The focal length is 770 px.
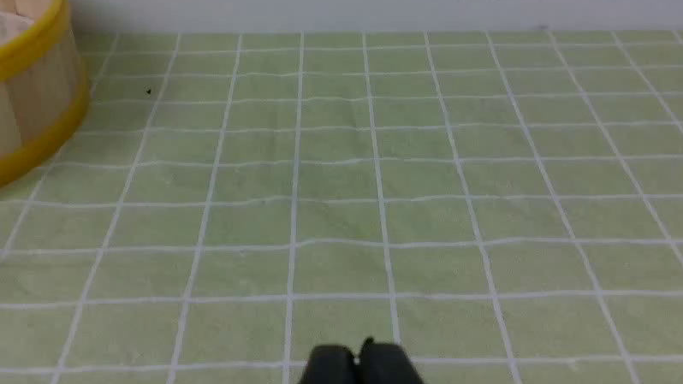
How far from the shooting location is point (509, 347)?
341 millimetres

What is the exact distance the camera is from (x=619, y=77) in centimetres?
55.2

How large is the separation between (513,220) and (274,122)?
17.2cm

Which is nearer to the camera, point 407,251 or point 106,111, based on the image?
point 407,251

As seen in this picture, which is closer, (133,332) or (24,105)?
(133,332)

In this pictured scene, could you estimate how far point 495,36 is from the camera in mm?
612

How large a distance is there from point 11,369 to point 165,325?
6.6 centimetres

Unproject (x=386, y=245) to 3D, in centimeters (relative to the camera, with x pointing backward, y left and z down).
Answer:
(-40.0, -2.3, 2.7)

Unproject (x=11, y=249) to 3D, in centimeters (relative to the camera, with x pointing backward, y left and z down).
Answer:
(-39.7, 16.9, 2.9)

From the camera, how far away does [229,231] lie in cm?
41.0

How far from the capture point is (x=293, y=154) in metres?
0.47

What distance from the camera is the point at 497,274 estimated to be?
0.38m

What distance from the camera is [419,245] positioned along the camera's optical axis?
399 mm

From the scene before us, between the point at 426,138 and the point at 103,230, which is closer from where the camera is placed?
the point at 103,230

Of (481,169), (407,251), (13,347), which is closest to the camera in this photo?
(13,347)

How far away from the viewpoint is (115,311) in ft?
1.18

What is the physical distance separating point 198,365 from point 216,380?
0.041 feet

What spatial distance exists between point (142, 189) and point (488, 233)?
0.638ft

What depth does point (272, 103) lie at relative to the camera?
0.52 m

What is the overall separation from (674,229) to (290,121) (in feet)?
0.78

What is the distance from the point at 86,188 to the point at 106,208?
0.03 m

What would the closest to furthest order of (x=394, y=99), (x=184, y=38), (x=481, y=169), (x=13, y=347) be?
(x=13, y=347) → (x=481, y=169) → (x=394, y=99) → (x=184, y=38)

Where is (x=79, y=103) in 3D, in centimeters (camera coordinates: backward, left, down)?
(-50.2, 17.0, -5.8)
